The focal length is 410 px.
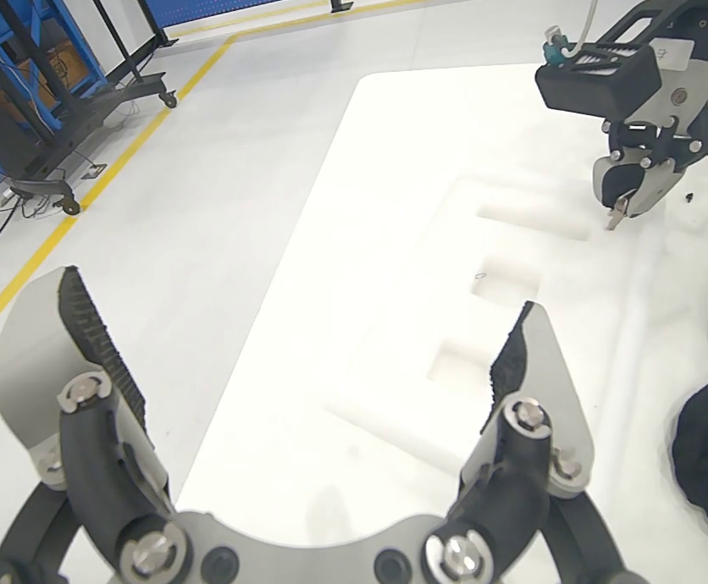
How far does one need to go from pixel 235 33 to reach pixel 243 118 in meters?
1.625

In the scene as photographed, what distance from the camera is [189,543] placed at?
0.060m

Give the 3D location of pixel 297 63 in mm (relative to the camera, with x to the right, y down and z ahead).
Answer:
(-343, -1417, 2434)

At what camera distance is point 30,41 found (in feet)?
5.948

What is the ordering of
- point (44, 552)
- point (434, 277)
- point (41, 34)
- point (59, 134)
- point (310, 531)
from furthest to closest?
point (41, 34)
point (59, 134)
point (434, 277)
point (310, 531)
point (44, 552)

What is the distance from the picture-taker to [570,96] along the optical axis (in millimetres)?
269

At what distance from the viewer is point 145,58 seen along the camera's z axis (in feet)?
10.313

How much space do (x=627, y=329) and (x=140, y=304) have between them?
1.357 meters

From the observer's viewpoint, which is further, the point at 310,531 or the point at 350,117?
the point at 350,117

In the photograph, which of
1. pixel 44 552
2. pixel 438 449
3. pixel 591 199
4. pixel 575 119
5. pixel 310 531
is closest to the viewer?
pixel 44 552

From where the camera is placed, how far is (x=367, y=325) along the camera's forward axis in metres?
0.345

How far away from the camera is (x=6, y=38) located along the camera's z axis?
2.060m

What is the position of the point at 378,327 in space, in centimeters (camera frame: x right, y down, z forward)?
(2.0, 3.0, 34.2)

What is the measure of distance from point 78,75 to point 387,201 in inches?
125.04

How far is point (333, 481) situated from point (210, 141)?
2.053 m

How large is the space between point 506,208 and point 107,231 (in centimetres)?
174.9

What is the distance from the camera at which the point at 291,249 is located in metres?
0.460

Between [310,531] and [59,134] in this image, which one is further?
[59,134]

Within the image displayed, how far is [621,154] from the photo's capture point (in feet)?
1.112

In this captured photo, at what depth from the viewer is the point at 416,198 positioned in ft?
1.571

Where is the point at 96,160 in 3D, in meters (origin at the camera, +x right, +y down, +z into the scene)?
(-1.470, -0.757, 2.143)

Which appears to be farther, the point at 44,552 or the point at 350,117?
the point at 350,117

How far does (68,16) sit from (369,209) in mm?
3292
